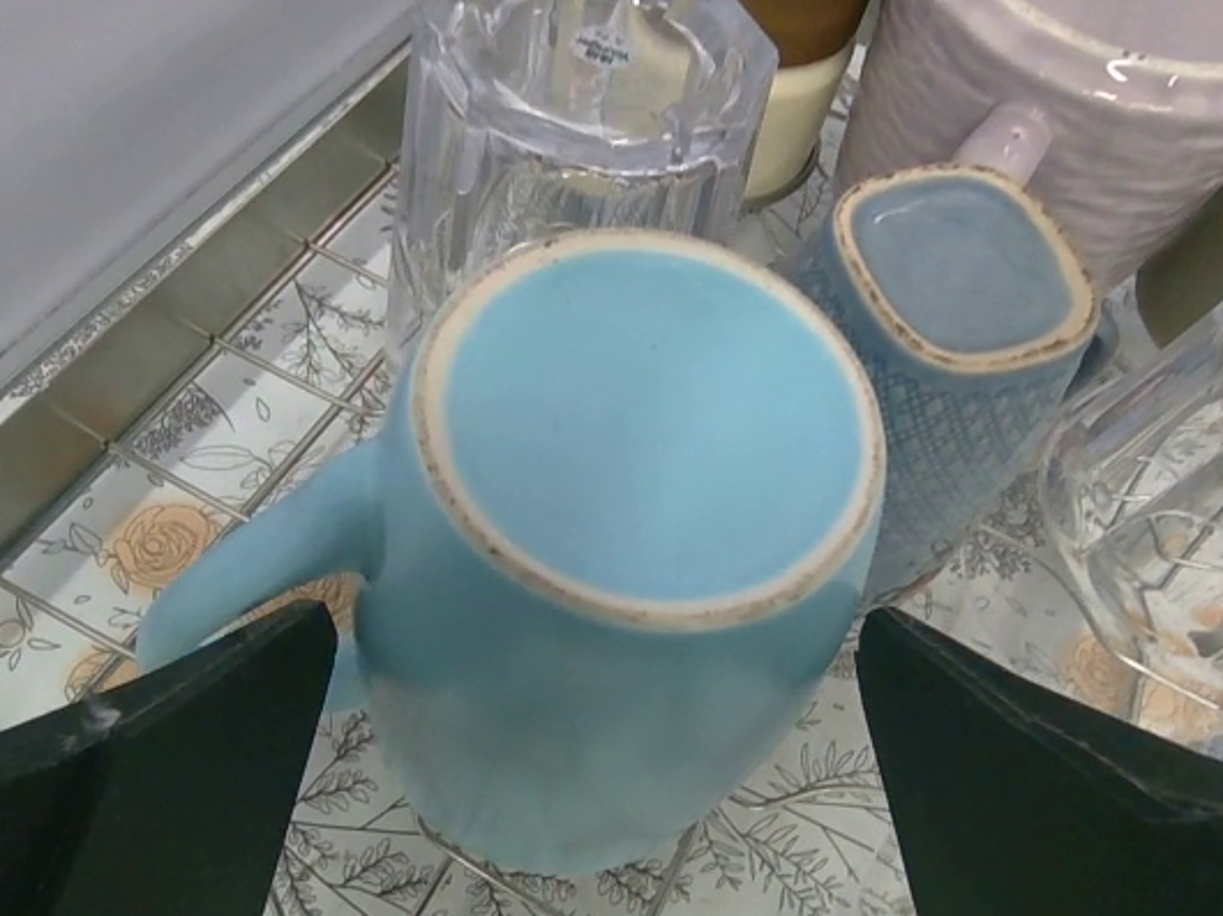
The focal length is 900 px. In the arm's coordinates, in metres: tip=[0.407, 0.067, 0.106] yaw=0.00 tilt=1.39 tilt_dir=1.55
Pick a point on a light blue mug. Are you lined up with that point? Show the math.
Light blue mug: at (942, 271)
Where the gripper would land if lowered straight down: (585, 631)
Offset right in the picture ≈ 0.053 m
Offset up in the picture ≈ 0.050 m
Picture right, in the arm's axes = (cos(yaw), sin(yaw)) = (cos(0.00), sin(0.00)) = (1.000, 0.000)
Picture up, in the arm's axes = (-sin(yaw), cos(yaw)) = (0.000, 1.000)
Move = offset right * picture right + offset up * picture up = 0.053 * (1.000, 0.000) + 0.050 * (0.000, 1.000) = (0.053, 0.050) m
Goal = tip + move = (0.407, 0.067) + (0.053, 0.050) = (0.460, 0.117) m
Distance to move = sqrt(0.053^2 + 0.050^2) = 0.073 m
Lined up (within 0.02 m)? 0.073 >= 0.02, so no
